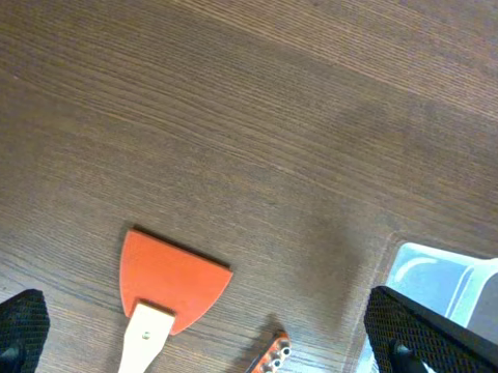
**Need the left-right offset of the orange scraper wrt the fingertips.**
left: 1.2 inches

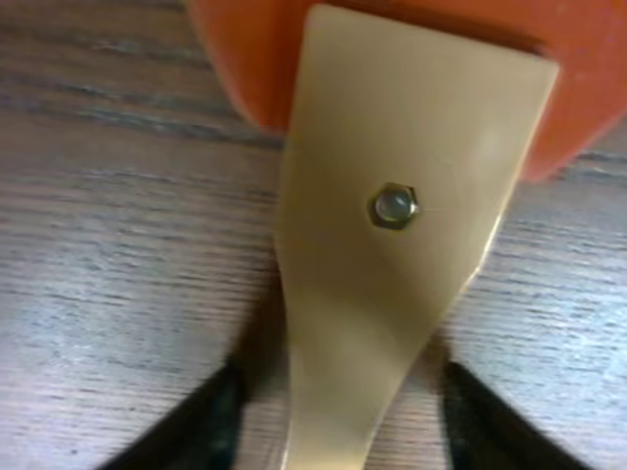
**Need the left-right offset of the orange scraper wrt the fingertips.**
right: 0.5 inches

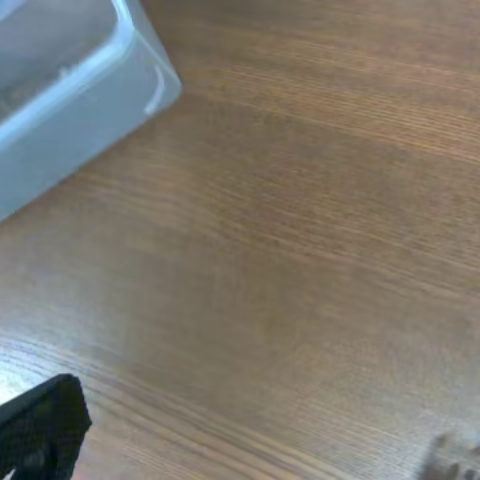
**Need the left-right offset of the container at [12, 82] wrt the fingertips.**
left: 9.8 inches

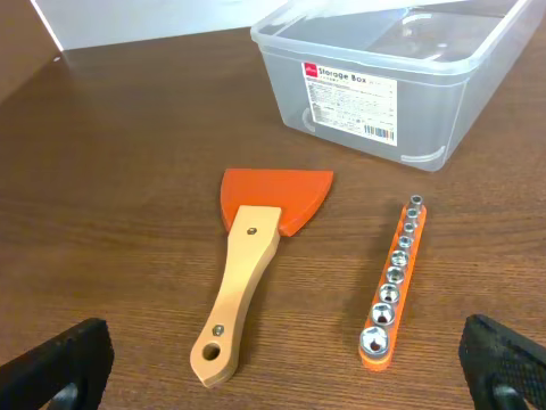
**Need the left-right offset of the orange scraper wrt the fingertips.**
left: 0.6 inches

